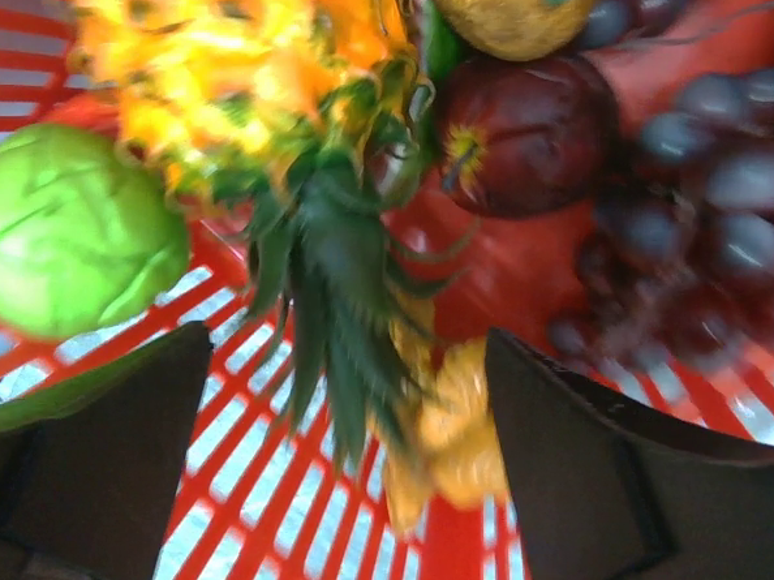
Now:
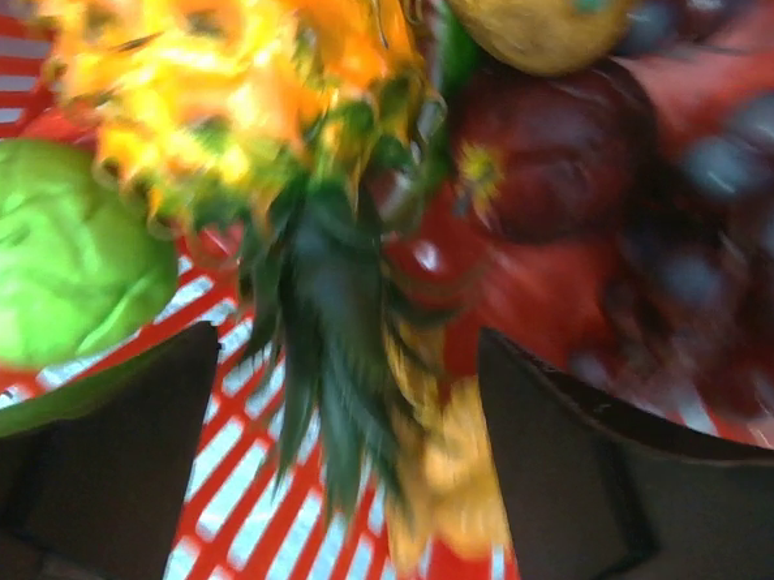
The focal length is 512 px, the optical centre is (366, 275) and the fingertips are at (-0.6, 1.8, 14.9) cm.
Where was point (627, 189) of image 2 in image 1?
[594, 161]
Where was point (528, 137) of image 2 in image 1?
[507, 114]
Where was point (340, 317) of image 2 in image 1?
[347, 281]
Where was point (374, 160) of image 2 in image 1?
[374, 136]
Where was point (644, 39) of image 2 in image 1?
[602, 32]
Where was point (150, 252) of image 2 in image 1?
[168, 226]
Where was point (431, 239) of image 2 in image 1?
[418, 226]
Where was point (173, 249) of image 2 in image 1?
[186, 229]
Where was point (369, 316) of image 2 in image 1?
[374, 277]
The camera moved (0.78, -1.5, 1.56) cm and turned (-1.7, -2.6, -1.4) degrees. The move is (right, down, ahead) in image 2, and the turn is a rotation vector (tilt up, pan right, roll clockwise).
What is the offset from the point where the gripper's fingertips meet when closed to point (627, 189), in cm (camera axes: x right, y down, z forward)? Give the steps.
In image 1: (594, 161)
Lens distortion: small
Corrected for the turn = (594, 161) rotated by (1.7, 2.6, 1.4) degrees = (627, 148)
Parallax in y = 148 - 189 = -41 px
Pixels from centre = 148 - 275 = -127 px
Depth = (focal length × move down - pixels from centre × move ahead) / parallax = (512 × (-1.5) - (-127) × 1.56) / (-41) = (-768 - (-198.12)) / (-41) = -569.88 / (-41) = 13.9 cm
Right of the camera = (x - centre x) × depth / focal length = (627 - 366) × 13.9 / 512 = 7.1 cm
Down from the camera = (y - centre y) × depth / focal length = (189 - 275) × 13.9 / 512 = -2.3 cm
Offset = (right, down, depth) - fingertips = (7.1, -2.3, 13.9) - (-0.6, 1.8, 14.9) = (7.7, -4.1, -1.0) cm
Between the fingers? no
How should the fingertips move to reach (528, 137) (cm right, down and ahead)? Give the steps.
In image 1: (507, 114)
Lens distortion: small
Corrected for the turn = (507, 114) rotated by (1.7, 2.6, 1.4) degrees = (538, 99)
Parallax in y = 99 - 137 = -38 px
Pixels from centre = 99 - 275 = -176 px
Depth = (focal length × move down - pixels from centre × move ahead) / parallax = (512 × (-1.5) - (-176) × 1.56) / (-38) = (-768 - (-274.56)) / (-38) = -493.44 / (-38) = 13.0 cm
Right of the camera = (x - centre x) × depth / focal length = (528 - 366) × 13.0 / 512 = 4.1 cm
Down from the camera = (y - centre y) × depth / focal length = (137 - 275) × 13.0 / 512 = -3.5 cm
Offset = (right, down, depth) - fingertips = (4.1, -3.5, 13.0) - (-0.6, 1.8, 14.9) = (4.7, -5.3, -1.9) cm
Between the fingers? no
